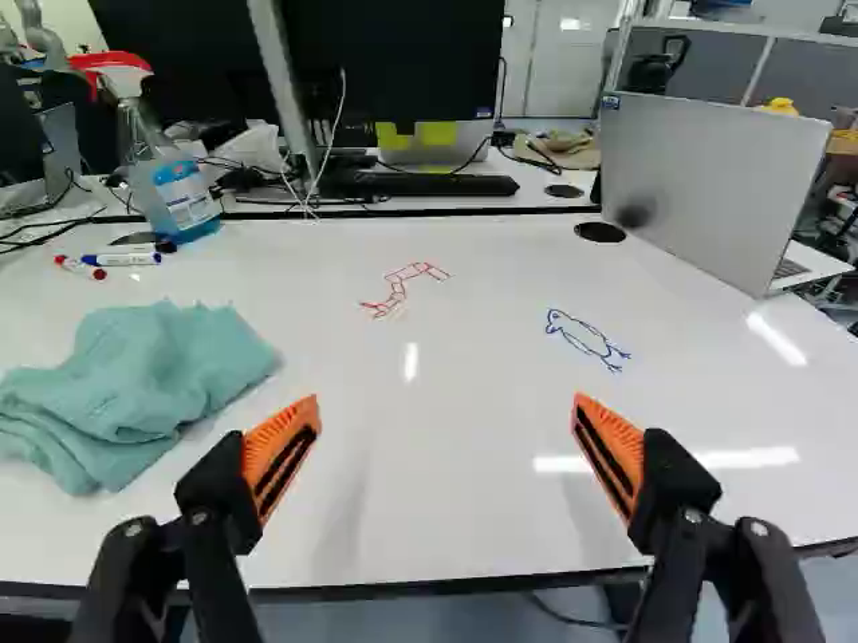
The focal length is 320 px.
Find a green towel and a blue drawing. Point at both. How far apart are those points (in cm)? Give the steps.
Green towel: at (150, 369), depth ≈ 26.5 cm
Blue drawing: at (577, 331), depth ≈ 37.2 cm
Difference across the image ≈ 40.3 cm
Depth difference = 37.2 - 26.5 = 10.7 cm
Distance = √(difference across the image² + depth difference²) = √(40.3² + 10.7²) = 41.7 cm
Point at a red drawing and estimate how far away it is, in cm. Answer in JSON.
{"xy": [418, 268], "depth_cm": 48.7}
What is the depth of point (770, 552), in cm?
9.1
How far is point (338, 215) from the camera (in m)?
0.66
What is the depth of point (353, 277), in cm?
46.5
